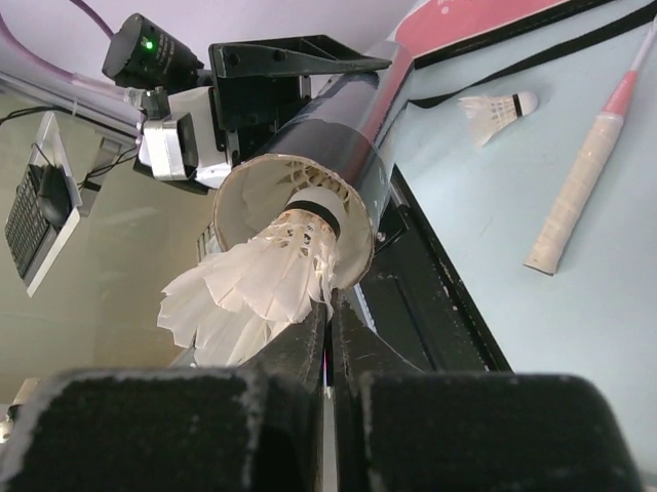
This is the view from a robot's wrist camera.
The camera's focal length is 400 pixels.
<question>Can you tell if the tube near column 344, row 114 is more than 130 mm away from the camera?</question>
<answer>Yes.</answer>
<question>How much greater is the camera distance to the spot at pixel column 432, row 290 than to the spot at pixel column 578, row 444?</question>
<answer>Around 473 mm.</answer>
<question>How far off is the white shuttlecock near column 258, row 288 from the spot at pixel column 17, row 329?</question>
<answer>Around 1590 mm.</answer>
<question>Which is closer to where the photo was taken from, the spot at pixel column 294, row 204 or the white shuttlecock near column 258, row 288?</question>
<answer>The white shuttlecock near column 258, row 288.</answer>
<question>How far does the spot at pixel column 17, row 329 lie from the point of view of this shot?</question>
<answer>Around 1317 mm.</answer>
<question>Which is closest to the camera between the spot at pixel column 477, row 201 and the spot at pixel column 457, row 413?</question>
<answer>The spot at pixel column 457, row 413.</answer>
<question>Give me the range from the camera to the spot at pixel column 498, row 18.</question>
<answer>Around 513 mm.</answer>
